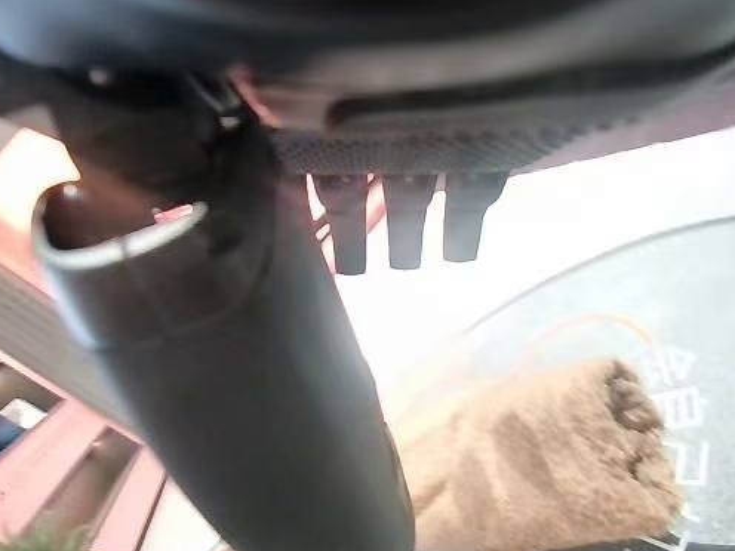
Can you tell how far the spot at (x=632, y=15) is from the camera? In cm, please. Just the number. 4.7
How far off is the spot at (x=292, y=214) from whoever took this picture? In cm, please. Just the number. 6.4
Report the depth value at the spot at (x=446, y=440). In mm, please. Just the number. 256
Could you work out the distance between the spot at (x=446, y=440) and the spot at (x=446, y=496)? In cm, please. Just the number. 3.0
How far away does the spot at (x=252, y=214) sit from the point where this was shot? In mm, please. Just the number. 59
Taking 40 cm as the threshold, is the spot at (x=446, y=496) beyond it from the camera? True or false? False
